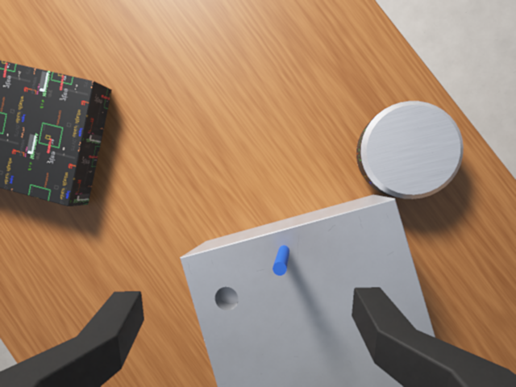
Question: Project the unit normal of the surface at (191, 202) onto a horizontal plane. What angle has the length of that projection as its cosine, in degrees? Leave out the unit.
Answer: 90

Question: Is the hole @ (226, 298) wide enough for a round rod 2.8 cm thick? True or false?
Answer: False

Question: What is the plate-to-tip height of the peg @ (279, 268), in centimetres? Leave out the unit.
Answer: 5.5

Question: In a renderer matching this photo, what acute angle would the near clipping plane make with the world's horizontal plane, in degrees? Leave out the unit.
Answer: 8

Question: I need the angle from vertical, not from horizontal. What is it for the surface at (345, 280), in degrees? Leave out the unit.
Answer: 90

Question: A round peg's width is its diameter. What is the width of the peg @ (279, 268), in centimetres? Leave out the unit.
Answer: 0.9

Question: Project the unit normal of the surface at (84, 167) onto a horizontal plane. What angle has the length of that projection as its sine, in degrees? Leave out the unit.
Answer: 90

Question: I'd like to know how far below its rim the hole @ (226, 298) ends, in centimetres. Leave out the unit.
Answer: 1.4

